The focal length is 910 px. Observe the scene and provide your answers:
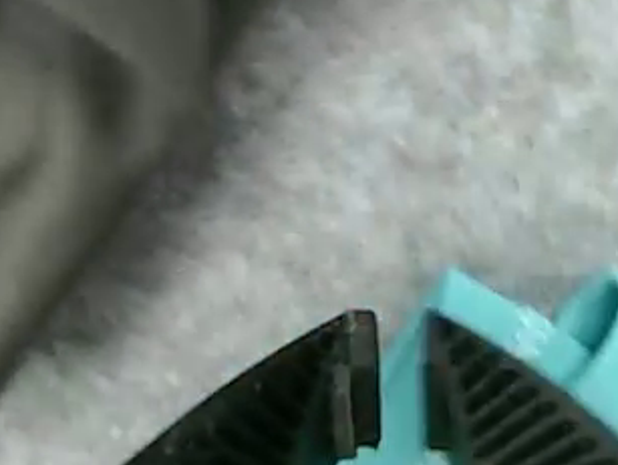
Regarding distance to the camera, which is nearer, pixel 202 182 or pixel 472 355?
pixel 472 355

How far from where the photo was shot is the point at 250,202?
136 mm

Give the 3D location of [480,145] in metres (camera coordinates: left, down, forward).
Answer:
(-0.025, -0.013, 0.133)

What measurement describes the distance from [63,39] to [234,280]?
4.9 cm

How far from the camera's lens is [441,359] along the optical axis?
11.6cm

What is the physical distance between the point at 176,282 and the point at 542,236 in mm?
55

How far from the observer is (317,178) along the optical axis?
0.14 m

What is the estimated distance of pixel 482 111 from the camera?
0.13 m

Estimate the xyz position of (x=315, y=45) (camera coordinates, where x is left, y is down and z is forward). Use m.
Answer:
(-0.001, -0.026, 0.129)

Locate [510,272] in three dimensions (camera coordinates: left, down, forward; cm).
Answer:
(-3.1, 0.6, 13.8)

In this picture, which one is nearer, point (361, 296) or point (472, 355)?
point (472, 355)

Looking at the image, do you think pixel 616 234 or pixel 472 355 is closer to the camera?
pixel 472 355

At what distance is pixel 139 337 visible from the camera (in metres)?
0.14

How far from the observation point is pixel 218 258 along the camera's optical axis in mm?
138

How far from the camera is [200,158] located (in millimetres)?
134

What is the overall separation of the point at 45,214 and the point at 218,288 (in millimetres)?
38

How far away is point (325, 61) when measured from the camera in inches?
5.12

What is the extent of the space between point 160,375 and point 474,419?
57 mm

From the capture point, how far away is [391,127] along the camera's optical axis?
0.13m

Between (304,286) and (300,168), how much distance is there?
0.060 feet
